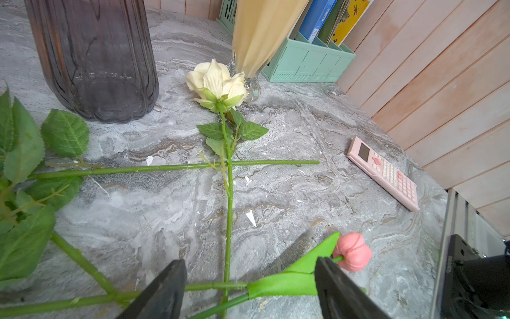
Tell me how much farther the gripper must advance to line up with the small pink tulip. Give it in cm.
=> 7.8
How far ahead along the tool axis is the thin green stem @ 238,300 from the TCP? Give it in cm.
=> 2.1
Do you need to move left to be aligned with the small pink tulip?
=> No.
Hey, is the hand aimed at the thin green stem @ 238,300 to within about 4cm?
=> No.
